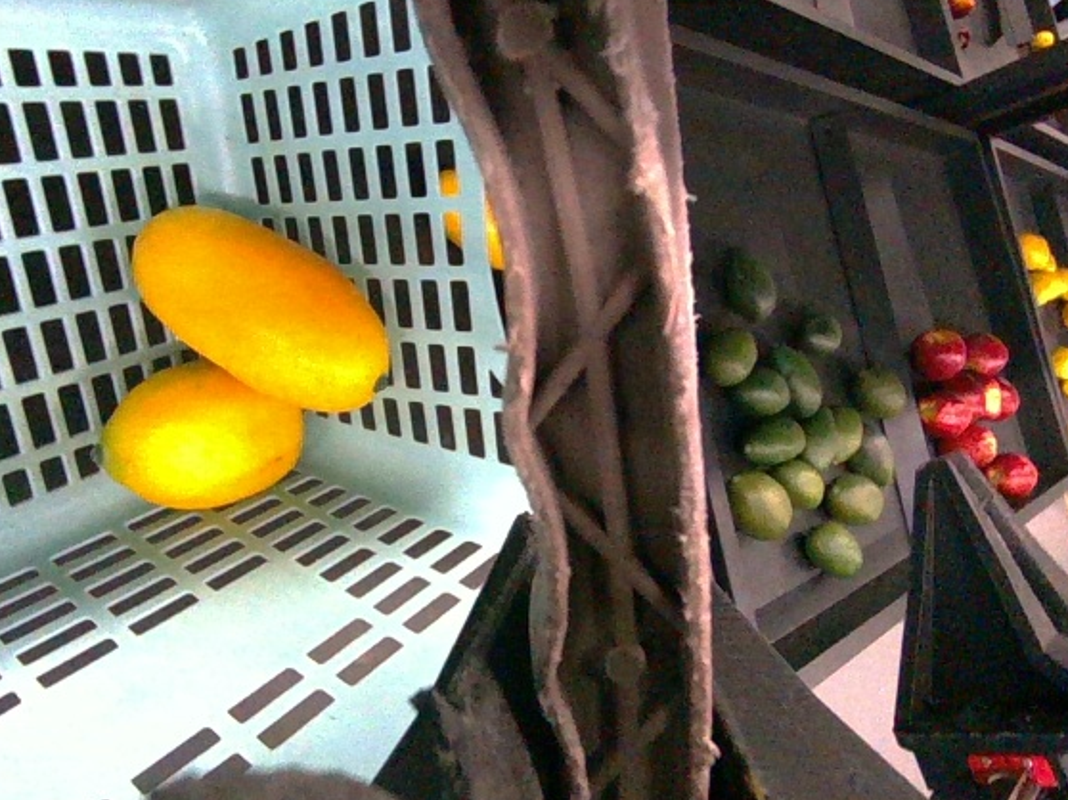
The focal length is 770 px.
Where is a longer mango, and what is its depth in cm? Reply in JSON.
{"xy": [265, 309], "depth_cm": 28.0}
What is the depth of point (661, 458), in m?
0.065
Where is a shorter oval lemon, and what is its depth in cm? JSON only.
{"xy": [200, 435], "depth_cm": 28.6}
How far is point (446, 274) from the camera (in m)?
0.282
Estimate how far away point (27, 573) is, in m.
0.283
